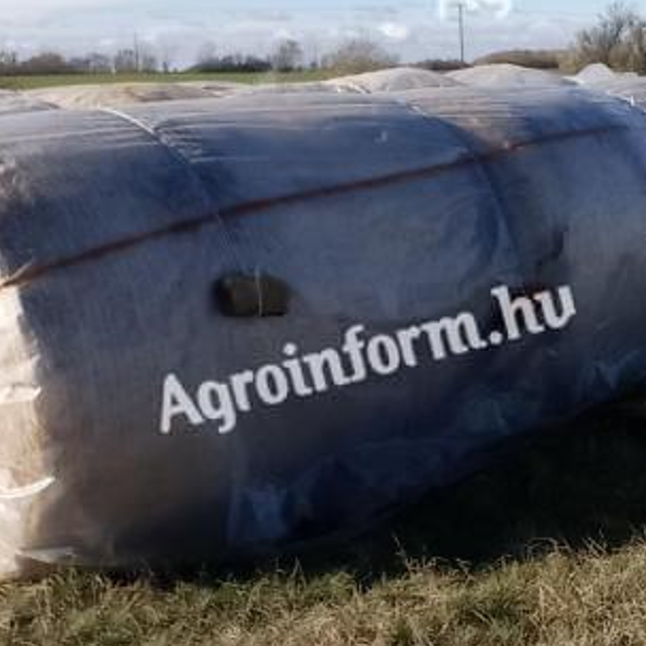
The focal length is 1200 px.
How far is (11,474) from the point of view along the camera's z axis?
4813mm

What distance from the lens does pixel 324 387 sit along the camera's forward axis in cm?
554

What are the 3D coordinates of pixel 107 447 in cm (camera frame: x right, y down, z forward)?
(-84, 49, 478)

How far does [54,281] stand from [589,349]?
341 cm

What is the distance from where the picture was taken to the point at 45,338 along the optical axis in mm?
4648

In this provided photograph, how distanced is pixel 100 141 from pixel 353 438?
1773 mm

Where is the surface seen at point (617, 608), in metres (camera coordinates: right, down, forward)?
(1.04, 1.01, 4.16)

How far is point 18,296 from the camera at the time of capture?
184 inches

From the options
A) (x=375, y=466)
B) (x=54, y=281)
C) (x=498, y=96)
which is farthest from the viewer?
(x=498, y=96)

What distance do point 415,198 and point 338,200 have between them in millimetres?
530

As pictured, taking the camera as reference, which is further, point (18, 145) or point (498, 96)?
point (498, 96)

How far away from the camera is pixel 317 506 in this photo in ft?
18.0

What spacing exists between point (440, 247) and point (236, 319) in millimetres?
1395

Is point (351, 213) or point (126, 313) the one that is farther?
point (351, 213)

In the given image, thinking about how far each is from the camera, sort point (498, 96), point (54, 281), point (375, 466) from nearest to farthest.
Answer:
point (54, 281)
point (375, 466)
point (498, 96)

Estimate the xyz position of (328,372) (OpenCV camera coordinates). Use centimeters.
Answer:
(3, 23, 557)

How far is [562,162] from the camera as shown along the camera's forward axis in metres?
6.97

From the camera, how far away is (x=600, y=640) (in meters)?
3.98

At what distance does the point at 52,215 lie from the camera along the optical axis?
4.89 metres

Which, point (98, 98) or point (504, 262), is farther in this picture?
point (98, 98)

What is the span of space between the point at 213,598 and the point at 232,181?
1.86m

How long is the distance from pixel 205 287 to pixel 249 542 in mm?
1116

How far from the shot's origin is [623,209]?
282 inches
